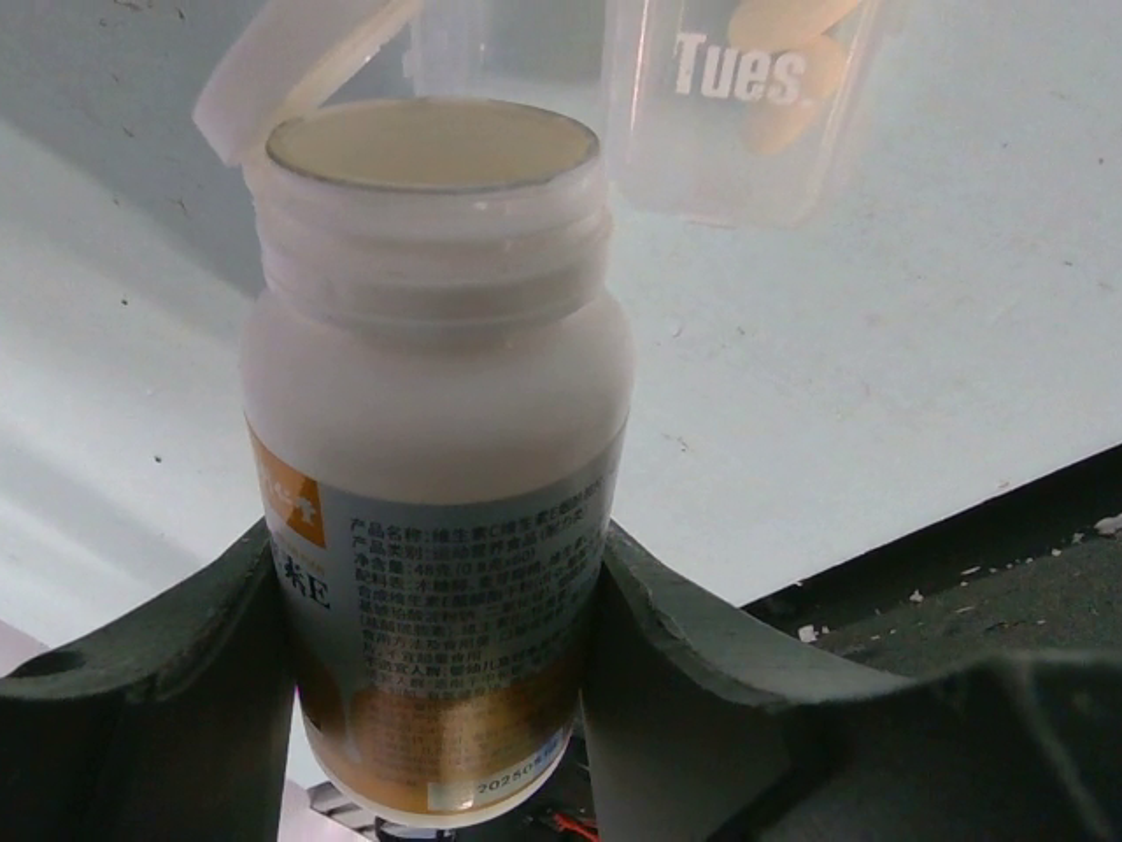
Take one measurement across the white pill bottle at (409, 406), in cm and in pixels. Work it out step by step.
Actual size ≈ 4.5 cm
Edges: (252, 433), (631, 368)
Size in the image = sqrt((631 - 252)^2 + (433 - 368)^2) = 385 px
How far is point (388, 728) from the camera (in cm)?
10.4
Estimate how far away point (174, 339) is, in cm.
20.8
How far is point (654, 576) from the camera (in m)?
0.102
